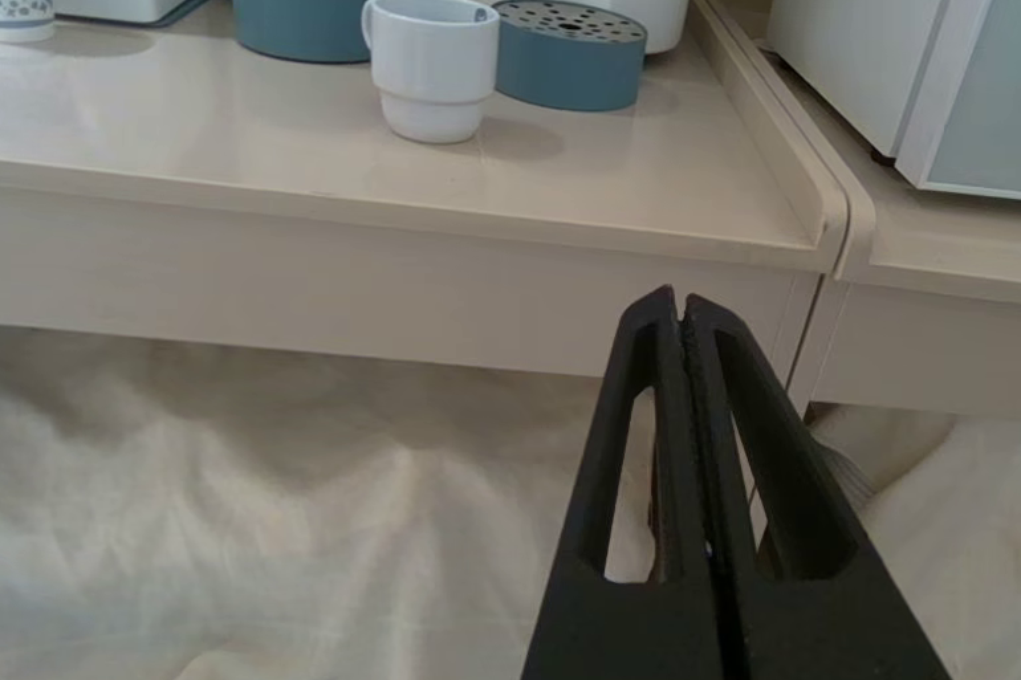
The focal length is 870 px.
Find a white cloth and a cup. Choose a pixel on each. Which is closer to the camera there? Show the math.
White cloth: at (188, 550), depth ~ 71.1 cm
Cup: at (430, 33), depth ~ 48.9 cm
Depths: 48.9 < 71.1
Answer: cup
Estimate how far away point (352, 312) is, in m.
0.496
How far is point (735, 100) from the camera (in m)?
0.690
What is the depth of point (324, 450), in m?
0.712
